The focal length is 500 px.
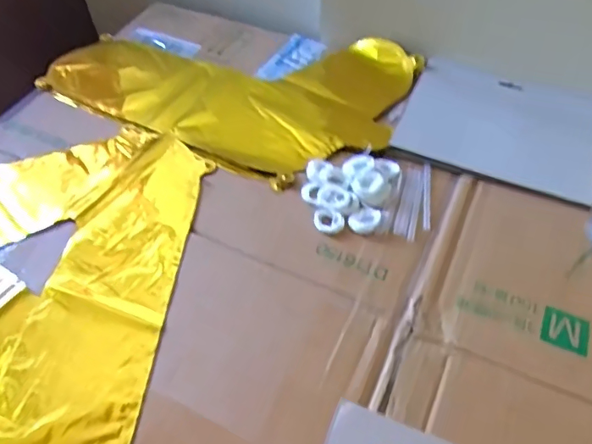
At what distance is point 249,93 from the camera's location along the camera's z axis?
56.6 centimetres

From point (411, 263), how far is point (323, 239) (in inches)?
3.04

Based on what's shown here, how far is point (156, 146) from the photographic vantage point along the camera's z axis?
20.19 inches

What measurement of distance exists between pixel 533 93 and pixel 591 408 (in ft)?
1.153

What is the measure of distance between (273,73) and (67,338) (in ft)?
1.218

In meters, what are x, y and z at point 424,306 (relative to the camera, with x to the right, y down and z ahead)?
(0.102, 0.067, 0.396)

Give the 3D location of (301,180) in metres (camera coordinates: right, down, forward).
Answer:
(0.006, -0.039, 0.478)

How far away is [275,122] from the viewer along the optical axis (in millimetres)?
533

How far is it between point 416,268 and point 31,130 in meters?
0.441

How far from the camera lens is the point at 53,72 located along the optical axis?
1.987 ft

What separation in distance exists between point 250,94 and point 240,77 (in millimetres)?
35

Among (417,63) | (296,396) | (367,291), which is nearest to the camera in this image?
(296,396)

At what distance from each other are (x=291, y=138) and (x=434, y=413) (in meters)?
0.297

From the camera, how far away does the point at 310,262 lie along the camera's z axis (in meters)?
0.422

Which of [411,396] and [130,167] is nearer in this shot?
[411,396]

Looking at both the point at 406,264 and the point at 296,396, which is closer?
the point at 296,396

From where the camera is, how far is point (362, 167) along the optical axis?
1.551ft

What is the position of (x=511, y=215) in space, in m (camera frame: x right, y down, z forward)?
(0.196, -0.006, 0.453)

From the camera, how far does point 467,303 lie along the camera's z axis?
0.398 meters

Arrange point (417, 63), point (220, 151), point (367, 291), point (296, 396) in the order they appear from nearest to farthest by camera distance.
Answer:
point (296, 396) < point (367, 291) < point (220, 151) < point (417, 63)

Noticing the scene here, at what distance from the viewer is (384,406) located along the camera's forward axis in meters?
0.350

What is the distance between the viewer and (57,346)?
1.265 ft

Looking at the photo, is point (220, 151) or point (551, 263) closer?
point (551, 263)
